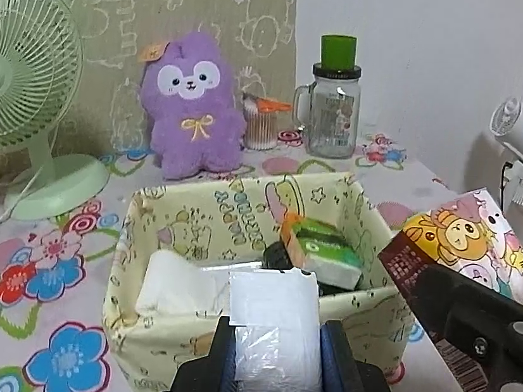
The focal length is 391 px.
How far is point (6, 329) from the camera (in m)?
0.301
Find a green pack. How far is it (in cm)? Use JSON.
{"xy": [323, 255], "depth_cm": 29.1}
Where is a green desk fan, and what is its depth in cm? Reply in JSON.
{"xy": [0, 89], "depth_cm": 31.8}
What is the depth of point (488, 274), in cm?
11.0
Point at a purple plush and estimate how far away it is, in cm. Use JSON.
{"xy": [196, 109], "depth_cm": 50.6}
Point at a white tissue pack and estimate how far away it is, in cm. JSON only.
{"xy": [177, 286], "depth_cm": 26.7}
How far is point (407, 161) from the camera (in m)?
0.588
